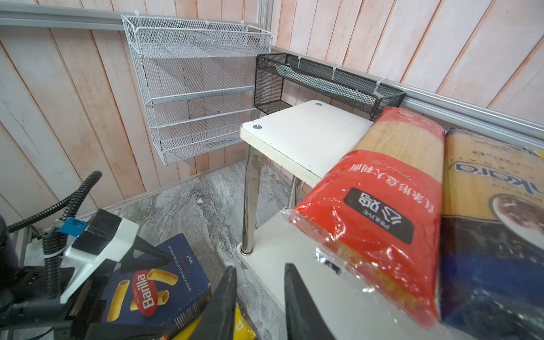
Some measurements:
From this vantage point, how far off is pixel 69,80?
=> roughly 16.8 inches
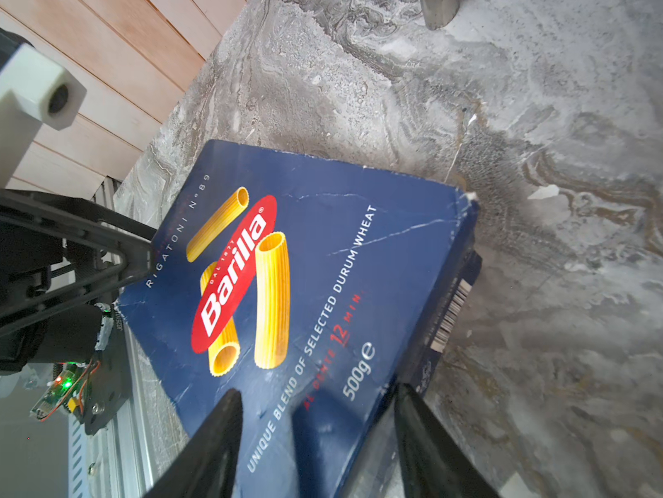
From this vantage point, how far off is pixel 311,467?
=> roughly 3.7 inches
